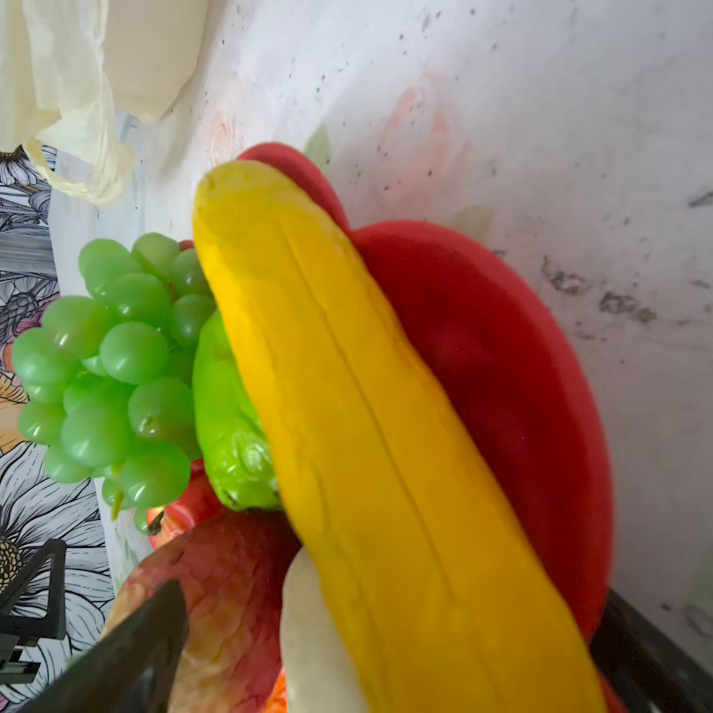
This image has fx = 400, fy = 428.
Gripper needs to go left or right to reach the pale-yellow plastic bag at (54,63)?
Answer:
left
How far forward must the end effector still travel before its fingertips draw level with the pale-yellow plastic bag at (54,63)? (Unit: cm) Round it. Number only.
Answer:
15
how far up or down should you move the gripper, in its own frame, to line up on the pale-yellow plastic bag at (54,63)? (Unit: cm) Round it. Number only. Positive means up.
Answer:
12
